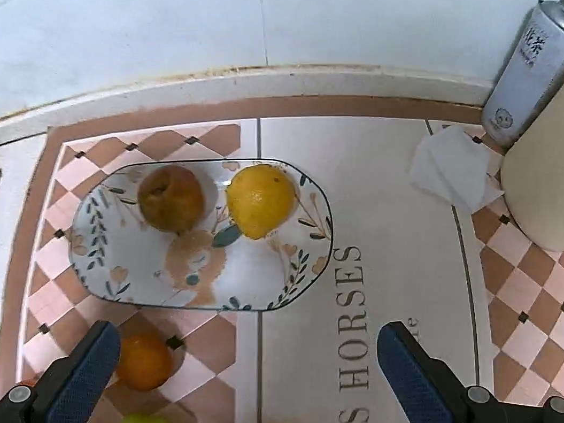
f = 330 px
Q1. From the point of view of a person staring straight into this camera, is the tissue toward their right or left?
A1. left

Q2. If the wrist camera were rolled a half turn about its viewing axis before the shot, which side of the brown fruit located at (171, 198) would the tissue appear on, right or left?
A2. left

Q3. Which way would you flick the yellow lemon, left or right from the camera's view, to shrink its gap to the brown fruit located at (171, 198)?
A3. left

